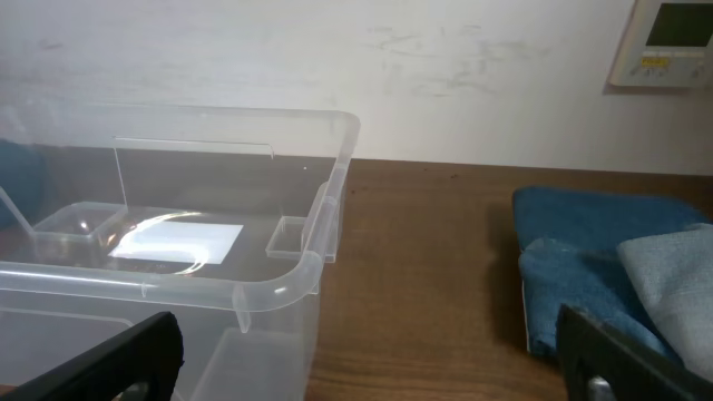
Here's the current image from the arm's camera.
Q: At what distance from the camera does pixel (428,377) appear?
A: Looks like 271 mm.
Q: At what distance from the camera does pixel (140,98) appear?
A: Looks like 616 mm.
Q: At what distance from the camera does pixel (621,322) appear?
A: Looks like 252 mm.
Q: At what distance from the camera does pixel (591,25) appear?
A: Looks like 505 mm.
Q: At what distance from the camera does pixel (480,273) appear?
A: Looks like 374 mm.
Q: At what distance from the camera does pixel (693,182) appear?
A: Looks like 574 mm.
